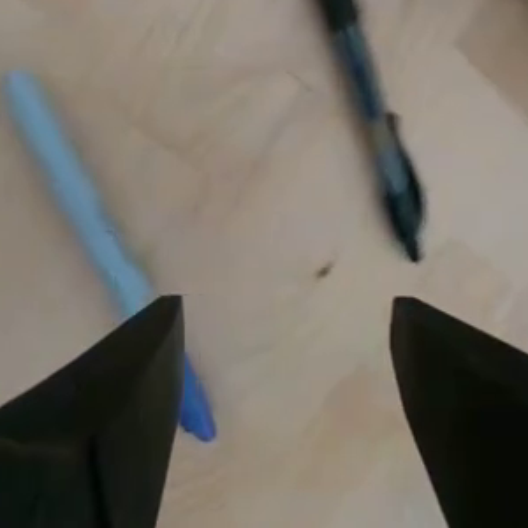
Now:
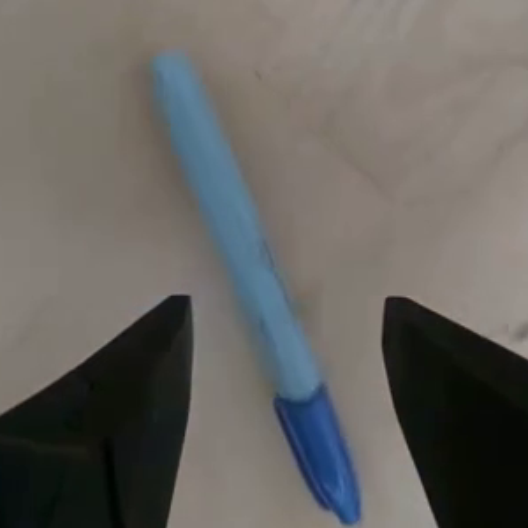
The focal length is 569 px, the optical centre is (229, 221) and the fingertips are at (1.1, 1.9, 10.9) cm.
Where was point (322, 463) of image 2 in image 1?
[184, 400]
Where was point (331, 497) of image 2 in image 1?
[190, 421]
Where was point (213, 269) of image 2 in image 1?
[64, 236]
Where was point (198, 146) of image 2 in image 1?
[42, 140]
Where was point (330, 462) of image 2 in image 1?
[188, 397]
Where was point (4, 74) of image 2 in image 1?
out of view
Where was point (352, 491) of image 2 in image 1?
[208, 417]
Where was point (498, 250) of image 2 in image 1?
[290, 207]
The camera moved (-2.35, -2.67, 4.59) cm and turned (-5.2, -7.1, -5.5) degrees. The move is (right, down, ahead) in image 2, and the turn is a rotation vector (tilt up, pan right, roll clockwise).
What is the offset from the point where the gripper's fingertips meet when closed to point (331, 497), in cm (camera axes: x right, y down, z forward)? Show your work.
Same point in image 1: (190, 421)
Lens distortion: small
Without the rotation = (190, 421) rotated by (5.2, 7.1, 5.5) degrees = (245, 363)
Shift in y = 363 − 497 = -134 px
Pixels from centre = 363 − 221 = 142 px
Depth = (focal length × move down − pixels from centre × move ahead) / shift = (569 × (-2.67) − 142 × 4.59) / (-134) = (-1519.23 − 651.78) / (-134) = -2171.01 / (-134) = 16.2 cm
Right of the camera = (x − centre x) × depth / focal length = (331 − 229) × 16.2 / 569 = 2.9 cm
Down from the camera = (y − centre y) × depth / focal length = (497 − 221) × 16.2 / 569 = 7.9 cm
Offset = (right, down, depth) − fingertips = (2.9, 7.9, 16.2) − (1.1, 1.9, 10.9) = (1.8, 6.0, 5.3) cm
If I closed now, would that point be between the fingertips? no
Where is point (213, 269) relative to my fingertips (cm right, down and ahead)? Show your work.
Same point in image 1: (64, 236)
Lens distortion: small
Without the rotation = (64, 236) rotated by (5.2, 7.1, 5.5) degrees = (140, 172)
Shift in y = 172 − 269 = -97 px
Pixels from centre = 172 − 221 = -49 px
Depth = (focal length × move down − pixels from centre × move ahead) / shift = (569 × (-2.67) − (-49) × 4.59) / (-97) = (-1519.23 − (-224.91)) / (-97) = -1294.32 / (-97) = 13.3 cm
Right of the camera = (x − centre x) × depth / focal length = (213 − 229) × 13.3 / 569 = -0.4 cm
Down from the camera = (y − centre y) × depth / focal length = (269 − 221) × 13.3 / 569 = 1.1 cm
Offset = (right, down, depth) − fingertips = (-0.4, 1.1, 13.3) − (1.1, 1.9, 10.9) = (-1.5, -0.8, 2.4) cm
If I closed now, would that point be between the fingertips? no
